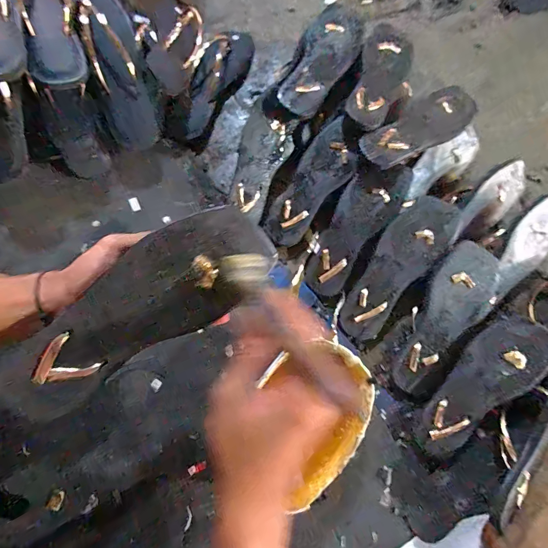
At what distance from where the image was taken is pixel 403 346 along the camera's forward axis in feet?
1.668

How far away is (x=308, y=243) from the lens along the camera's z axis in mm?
554

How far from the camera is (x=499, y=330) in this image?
0.476 meters

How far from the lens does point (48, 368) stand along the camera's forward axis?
0.845 ft

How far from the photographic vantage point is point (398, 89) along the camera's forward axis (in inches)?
21.92

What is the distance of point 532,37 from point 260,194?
0.684 meters

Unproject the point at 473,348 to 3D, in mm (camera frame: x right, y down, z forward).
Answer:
(285, 107, 480)

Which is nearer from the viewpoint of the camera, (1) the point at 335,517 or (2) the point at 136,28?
(1) the point at 335,517

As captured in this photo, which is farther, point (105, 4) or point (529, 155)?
point (529, 155)

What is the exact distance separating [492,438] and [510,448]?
0.099ft

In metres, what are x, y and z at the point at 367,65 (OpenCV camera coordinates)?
(0.153, -0.341, 0.549)

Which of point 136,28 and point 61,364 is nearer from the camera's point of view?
point 61,364

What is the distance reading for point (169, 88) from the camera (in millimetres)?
569

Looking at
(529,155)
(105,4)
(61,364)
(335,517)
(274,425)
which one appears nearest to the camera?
(274,425)

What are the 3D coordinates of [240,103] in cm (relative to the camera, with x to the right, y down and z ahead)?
(-6.4, -32.4, 64.0)

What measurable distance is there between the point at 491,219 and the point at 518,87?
0.318 m

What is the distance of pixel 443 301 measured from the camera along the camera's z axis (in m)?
0.499

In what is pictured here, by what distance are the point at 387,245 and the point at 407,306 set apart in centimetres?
9.8

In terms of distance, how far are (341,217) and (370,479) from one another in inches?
15.01

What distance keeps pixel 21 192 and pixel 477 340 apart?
2.436 ft

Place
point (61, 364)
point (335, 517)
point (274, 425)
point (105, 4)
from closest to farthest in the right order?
point (274, 425), point (61, 364), point (335, 517), point (105, 4)

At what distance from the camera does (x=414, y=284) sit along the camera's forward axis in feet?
1.666

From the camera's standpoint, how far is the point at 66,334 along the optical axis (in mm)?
260
